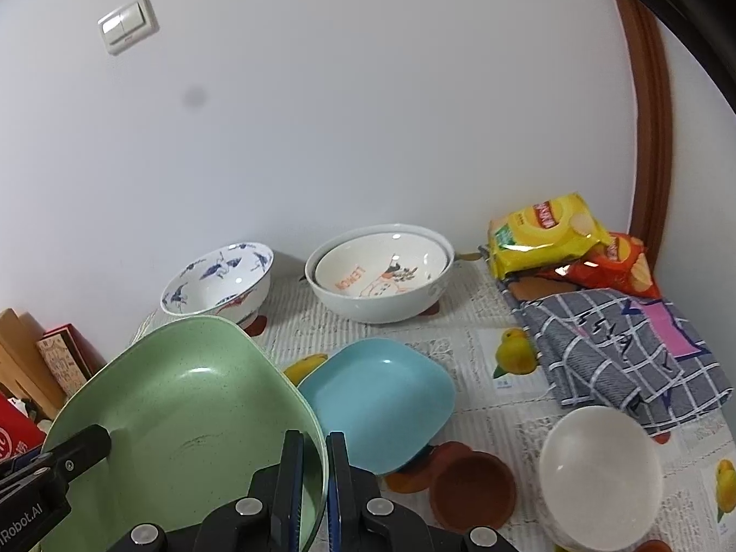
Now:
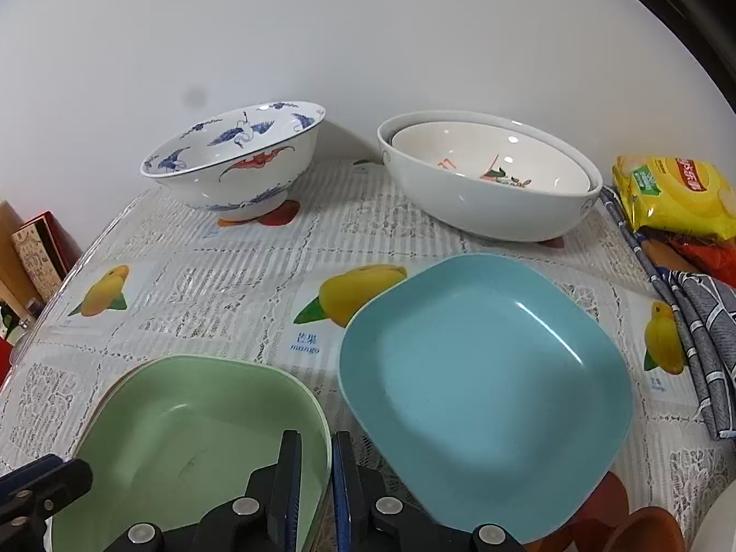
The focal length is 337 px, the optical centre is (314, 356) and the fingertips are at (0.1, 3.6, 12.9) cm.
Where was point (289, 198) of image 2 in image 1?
[259, 314]
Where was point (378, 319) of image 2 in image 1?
[310, 386]
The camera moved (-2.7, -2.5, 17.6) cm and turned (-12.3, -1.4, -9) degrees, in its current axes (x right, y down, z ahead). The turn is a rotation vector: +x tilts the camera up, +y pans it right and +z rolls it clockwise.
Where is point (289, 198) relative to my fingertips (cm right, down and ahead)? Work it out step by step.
In image 1: (259, 314)
Lens distortion: too large to triangulate
Depth ≈ 30.8 cm
Right of the camera ≈ -2.5 cm
Down from the camera ≈ -15.8 cm
From the fingertips = (right, down, depth) - fingertips = (-2.5, -15.8, 30.8) - (0.1, 3.6, 12.9) = (-2.6, -19.4, 17.9) cm
Is that point where the fingertips would close? no
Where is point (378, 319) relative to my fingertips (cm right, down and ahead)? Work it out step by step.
In image 1: (310, 386)
Lens distortion: small
Without the rotation = (310, 386) rotated by (12.3, 1.4, 9) degrees = (319, 313)
Disparity in x = 319 - 378 = -59 px
Pixels from centre = 319 - 314 = 5 px
Depth = (focal length · move right - pixels from centre · move ahead) / disparity = (337 · (-2.7) - 5 · 17.6) / (-59) = (-909.9 - 88) / (-59) = -997.9 / (-59) = 16.9 cm
Right of the camera = (x - centre x) · depth / focal length = (378 - 314) · 16.9 / 337 = 3.2 cm
Down from the camera = (y - centre y) · depth / focal length = (319 - 356) · 16.9 / 337 = -1.9 cm
From the fingertips = (right, down, depth) - fingertips = (3.2, -1.9, 16.9) - (0.1, 3.6, 12.9) = (3.1, -5.5, 4.0) cm
Is that point where the fingertips would close? no
